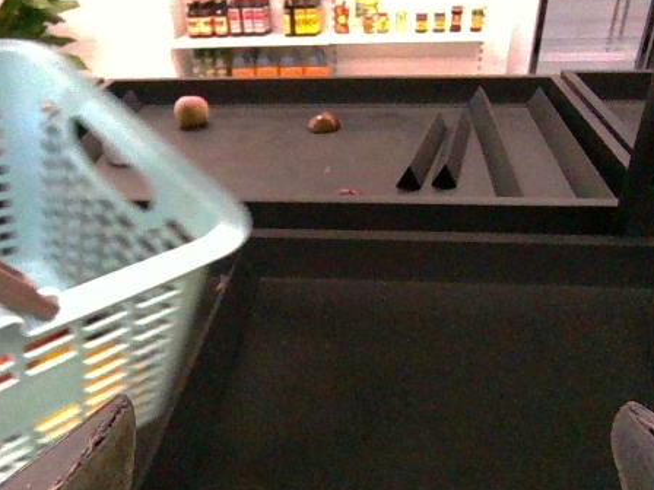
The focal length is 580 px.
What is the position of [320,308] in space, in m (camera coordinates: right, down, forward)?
(-0.009, 0.087, 0.790)

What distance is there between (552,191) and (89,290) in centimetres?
95.7

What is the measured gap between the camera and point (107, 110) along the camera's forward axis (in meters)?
0.403

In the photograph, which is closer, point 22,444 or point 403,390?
point 22,444

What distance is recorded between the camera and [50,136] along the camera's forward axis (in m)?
0.441

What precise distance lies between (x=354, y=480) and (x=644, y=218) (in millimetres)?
573

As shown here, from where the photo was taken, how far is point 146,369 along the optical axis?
0.353 m

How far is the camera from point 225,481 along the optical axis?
1.780ft

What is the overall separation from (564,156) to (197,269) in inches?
40.77

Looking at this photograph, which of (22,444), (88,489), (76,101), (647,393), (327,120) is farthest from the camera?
(327,120)

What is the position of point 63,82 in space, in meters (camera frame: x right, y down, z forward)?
(-0.185, -0.114, 0.415)

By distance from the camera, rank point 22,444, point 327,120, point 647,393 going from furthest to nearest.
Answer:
point 327,120, point 647,393, point 22,444

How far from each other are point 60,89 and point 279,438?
382mm

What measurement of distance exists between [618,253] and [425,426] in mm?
403

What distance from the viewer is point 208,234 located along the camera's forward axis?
1.144 ft

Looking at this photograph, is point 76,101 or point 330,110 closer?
point 76,101

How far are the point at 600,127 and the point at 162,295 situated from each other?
3.547ft

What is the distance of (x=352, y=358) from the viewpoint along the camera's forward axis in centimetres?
70.1

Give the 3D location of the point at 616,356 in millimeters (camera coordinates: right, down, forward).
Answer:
(350, 135, 691)

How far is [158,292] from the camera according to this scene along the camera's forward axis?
31.9cm

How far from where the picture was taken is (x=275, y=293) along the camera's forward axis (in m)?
0.819

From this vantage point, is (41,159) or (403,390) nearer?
(41,159)

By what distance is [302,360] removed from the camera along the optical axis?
0.697 m
